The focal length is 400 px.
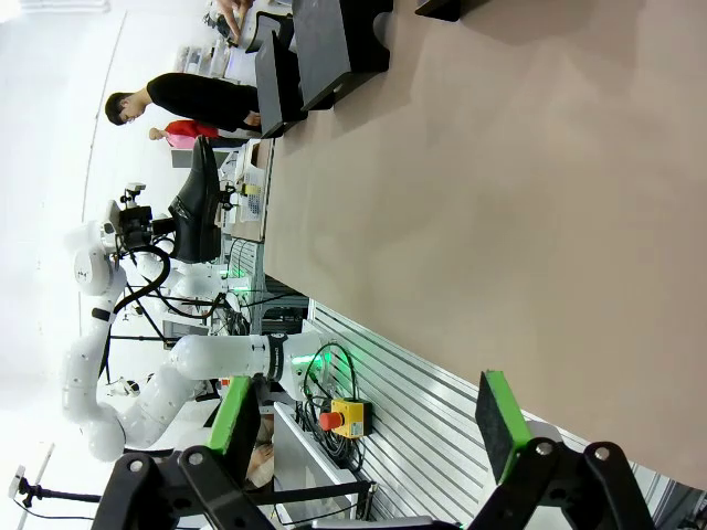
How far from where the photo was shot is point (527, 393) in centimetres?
29.7

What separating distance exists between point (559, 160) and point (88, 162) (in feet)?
17.236

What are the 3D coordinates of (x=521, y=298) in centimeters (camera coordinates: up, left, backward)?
(-2.1, -14.0, -31.4)

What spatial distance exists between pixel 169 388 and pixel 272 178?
26.24 inches

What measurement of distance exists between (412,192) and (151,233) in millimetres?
628

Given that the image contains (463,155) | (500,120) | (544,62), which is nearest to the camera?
(544,62)

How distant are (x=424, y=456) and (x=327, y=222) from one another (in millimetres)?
451

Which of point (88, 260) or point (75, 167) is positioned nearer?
point (88, 260)

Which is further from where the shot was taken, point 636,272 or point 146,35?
point 146,35

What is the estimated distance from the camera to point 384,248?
53.1 centimetres

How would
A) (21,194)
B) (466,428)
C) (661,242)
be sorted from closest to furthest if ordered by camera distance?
(661,242) → (466,428) → (21,194)

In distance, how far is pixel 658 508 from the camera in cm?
26.1

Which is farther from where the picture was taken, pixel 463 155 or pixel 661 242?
pixel 463 155

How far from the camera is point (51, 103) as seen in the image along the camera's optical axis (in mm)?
3785

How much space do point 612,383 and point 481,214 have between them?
0.198 m

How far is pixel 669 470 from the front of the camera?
6.78 inches

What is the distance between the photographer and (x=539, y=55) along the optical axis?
29.0cm

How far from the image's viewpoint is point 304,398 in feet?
3.352

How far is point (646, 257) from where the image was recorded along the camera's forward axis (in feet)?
0.693

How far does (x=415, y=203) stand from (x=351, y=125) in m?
0.262

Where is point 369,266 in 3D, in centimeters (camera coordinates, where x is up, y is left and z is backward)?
(0.9, -2.1, -56.7)

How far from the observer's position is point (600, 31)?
0.229 metres

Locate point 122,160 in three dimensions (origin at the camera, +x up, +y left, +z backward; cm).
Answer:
(139.2, 287.7, -423.8)
